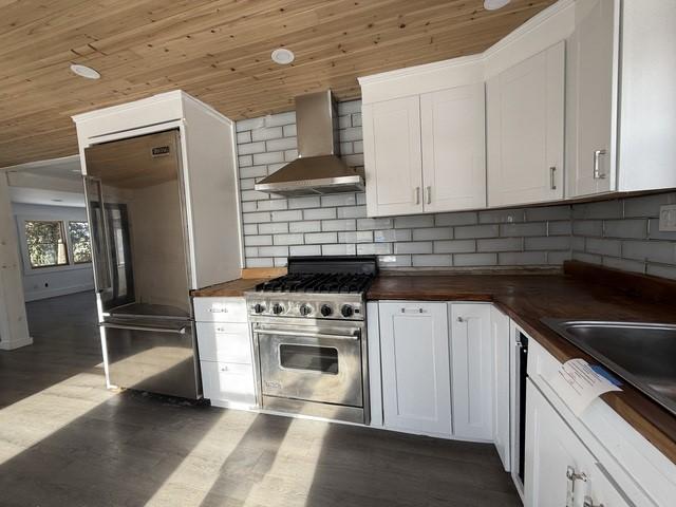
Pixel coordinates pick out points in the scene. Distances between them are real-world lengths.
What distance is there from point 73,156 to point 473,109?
179 inches

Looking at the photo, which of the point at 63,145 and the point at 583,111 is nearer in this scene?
the point at 583,111

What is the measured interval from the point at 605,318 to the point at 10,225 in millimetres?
6326

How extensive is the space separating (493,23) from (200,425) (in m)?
3.24

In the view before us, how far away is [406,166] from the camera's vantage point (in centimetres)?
218

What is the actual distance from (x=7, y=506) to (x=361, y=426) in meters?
2.00

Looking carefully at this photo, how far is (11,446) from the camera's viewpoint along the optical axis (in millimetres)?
2045

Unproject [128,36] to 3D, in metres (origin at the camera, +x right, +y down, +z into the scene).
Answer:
(-1.16, -1.21, 1.64)

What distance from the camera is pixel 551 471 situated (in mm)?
1064

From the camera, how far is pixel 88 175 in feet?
8.15

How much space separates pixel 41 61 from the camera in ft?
5.97

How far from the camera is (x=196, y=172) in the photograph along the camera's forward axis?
7.89 feet

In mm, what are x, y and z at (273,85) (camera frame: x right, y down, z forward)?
(-493, -1279, 2240)

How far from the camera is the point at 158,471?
1.76m

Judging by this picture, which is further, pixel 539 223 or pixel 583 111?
pixel 539 223

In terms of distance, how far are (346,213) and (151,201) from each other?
1.60 m

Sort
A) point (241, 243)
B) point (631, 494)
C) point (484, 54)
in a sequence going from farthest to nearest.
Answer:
point (241, 243), point (484, 54), point (631, 494)

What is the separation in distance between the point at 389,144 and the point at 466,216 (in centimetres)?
85

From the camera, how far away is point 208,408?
7.89 feet

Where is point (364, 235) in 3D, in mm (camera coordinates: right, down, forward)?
(238, -164, 2611)

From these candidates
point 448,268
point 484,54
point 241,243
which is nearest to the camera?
point 484,54

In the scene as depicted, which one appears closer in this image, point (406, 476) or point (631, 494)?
point (631, 494)

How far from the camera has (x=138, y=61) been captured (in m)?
1.87
